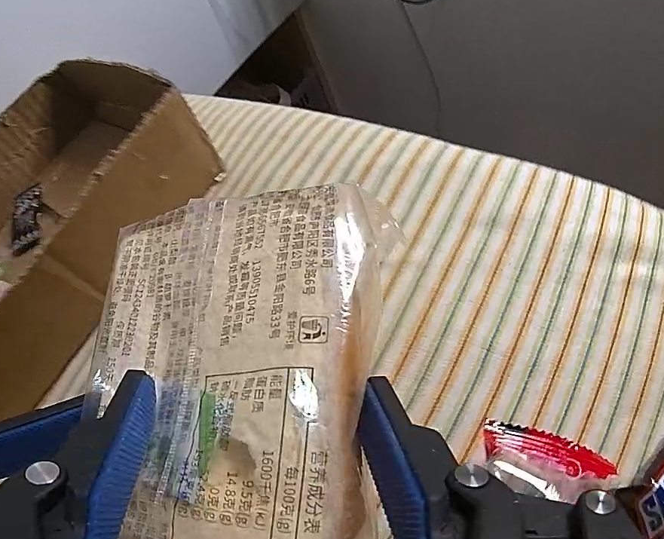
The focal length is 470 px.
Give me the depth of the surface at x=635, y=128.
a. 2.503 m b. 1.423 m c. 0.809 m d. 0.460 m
d. 0.460 m
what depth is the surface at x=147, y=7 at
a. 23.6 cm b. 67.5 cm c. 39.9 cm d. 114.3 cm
c. 39.9 cm
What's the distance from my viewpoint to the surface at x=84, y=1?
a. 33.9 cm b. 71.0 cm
a. 33.9 cm
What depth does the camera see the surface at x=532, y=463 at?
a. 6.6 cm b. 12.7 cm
b. 12.7 cm
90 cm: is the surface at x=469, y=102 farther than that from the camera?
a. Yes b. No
b. No
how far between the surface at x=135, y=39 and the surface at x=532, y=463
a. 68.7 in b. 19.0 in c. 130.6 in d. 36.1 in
b. 19.0 in
